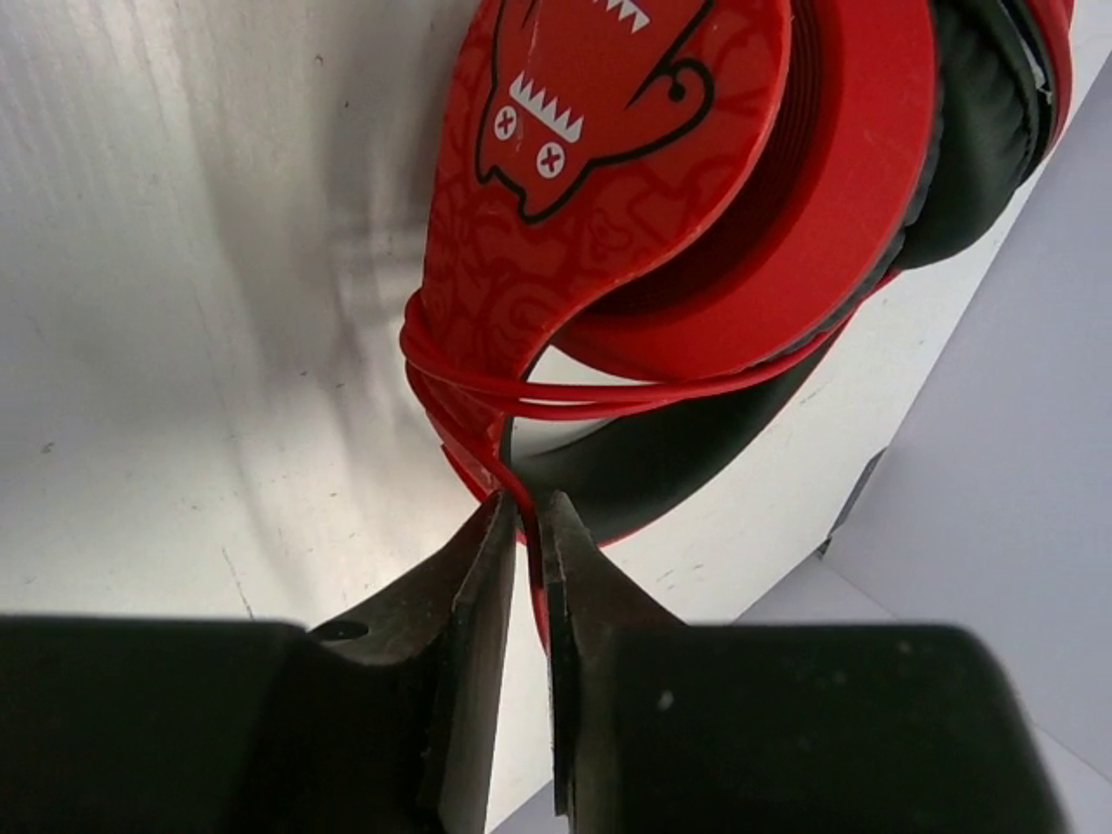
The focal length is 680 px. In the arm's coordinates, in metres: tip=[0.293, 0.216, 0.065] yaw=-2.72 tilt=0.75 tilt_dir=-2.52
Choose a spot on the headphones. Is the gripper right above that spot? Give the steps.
Headphones: at (681, 183)
Going straight down, the gripper lands at: (404, 394)
Gap right in the image ≈ 0.007 m
Gap up in the image ≈ 0.078 m
Image right, in the arm's axes = (cos(yaw), sin(yaw)) = (cos(-2.72), sin(-2.72)) = (-0.912, -0.409)
Image up, in the arm's axes = (-sin(yaw), cos(yaw)) = (0.409, -0.912)
Move = gap right × image right + gap up × image up = 0.007 × (-0.912, -0.409) + 0.078 × (0.409, -0.912) = (0.026, -0.074) m
New position = tip + move = (0.293, 0.216) + (0.026, -0.074) = (0.319, 0.142) m
Distance to move = √(0.026² + (-0.074)²) = 0.078 m
Lined up (within 0.02 m)? 0.078 ≥ 0.02, so no
